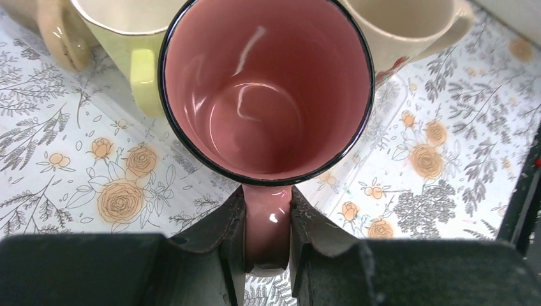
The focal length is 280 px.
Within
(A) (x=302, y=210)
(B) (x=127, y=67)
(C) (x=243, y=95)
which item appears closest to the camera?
(A) (x=302, y=210)

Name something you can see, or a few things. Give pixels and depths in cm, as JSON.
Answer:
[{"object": "handle", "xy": [268, 220], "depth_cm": 11.6}]

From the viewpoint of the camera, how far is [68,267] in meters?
0.032

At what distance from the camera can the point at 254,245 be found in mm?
117

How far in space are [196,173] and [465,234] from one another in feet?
0.973

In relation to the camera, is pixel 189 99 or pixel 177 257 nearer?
pixel 177 257

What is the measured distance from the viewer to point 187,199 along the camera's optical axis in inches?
10.18

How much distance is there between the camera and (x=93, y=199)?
0.244m

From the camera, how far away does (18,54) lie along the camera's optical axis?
271 millimetres

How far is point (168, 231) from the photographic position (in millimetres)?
248

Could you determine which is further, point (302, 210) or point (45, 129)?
point (45, 129)

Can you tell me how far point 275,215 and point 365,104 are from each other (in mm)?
60

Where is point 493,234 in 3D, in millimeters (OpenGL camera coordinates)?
(249, -89, -304)

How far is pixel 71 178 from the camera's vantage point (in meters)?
0.246

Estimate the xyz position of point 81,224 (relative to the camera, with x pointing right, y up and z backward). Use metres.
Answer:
(-0.166, -0.060, -0.237)

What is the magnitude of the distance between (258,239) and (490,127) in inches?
14.79

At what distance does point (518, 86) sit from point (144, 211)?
500mm

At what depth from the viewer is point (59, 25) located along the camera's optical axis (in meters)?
0.208
